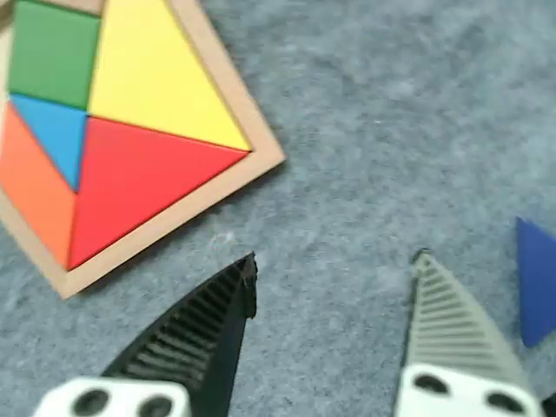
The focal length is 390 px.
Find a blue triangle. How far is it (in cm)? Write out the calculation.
Location: (56, 125)
Edge pixels: (41, 144), (85, 114)
Apparent size = √((85 − 41)² + (144 − 114)²) = 53 px
Physical size ≈ 2.4 cm
Depth = focal length × physical size / apparent size = 390 × 2.4 / 53 = 17.7 cm
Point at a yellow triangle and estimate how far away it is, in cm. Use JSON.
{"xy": [151, 82], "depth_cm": 15.9}
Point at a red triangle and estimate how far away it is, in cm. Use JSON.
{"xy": [137, 169], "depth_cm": 16.8}
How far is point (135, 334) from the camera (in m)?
0.20
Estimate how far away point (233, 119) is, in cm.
16.1
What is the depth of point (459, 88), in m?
0.16
